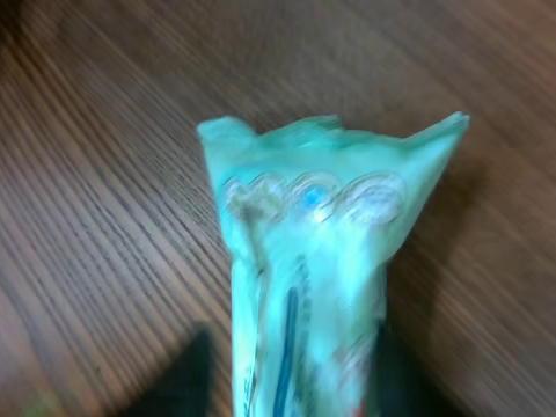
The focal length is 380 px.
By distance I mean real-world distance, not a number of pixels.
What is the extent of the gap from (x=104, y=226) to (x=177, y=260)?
0.044 meters

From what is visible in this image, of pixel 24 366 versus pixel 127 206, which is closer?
pixel 127 206

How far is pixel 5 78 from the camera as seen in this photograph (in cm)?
20.0

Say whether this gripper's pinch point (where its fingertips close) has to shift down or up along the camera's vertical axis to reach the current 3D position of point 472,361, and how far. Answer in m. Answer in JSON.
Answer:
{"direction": "down", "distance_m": 0.018}

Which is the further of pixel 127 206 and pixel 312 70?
pixel 127 206

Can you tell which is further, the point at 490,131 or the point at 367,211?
the point at 490,131

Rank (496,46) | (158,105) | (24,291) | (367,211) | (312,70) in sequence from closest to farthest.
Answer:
(367,211), (496,46), (312,70), (158,105), (24,291)

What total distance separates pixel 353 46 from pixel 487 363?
117mm

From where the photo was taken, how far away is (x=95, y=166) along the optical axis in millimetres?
182

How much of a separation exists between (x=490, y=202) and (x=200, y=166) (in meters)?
0.110

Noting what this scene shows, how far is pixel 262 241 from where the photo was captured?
104 millimetres

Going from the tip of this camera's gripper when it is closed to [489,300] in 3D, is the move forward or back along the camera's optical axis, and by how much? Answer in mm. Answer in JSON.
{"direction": "forward", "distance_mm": 25}

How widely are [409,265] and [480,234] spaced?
0.025m

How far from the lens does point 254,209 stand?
106mm

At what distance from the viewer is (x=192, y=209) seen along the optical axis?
0.533ft

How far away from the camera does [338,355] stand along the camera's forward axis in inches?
3.55

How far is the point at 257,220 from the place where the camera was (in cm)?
10.5

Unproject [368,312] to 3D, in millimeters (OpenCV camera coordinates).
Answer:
(22, 25, 88)

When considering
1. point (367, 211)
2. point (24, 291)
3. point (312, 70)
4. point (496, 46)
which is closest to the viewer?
point (367, 211)

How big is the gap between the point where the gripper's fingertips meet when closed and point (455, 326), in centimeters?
6.4

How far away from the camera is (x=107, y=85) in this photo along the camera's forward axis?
174mm

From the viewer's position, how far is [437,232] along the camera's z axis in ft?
0.408

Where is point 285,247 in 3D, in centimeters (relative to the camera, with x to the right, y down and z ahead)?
(0.2, 1.0, 9.9)

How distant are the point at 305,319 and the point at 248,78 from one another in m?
0.096

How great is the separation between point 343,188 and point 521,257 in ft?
0.230

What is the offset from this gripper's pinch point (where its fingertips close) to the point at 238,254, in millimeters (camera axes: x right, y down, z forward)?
(-15, -21, 16)

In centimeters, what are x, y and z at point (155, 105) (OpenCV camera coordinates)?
(-5.3, -4.4, 16.5)
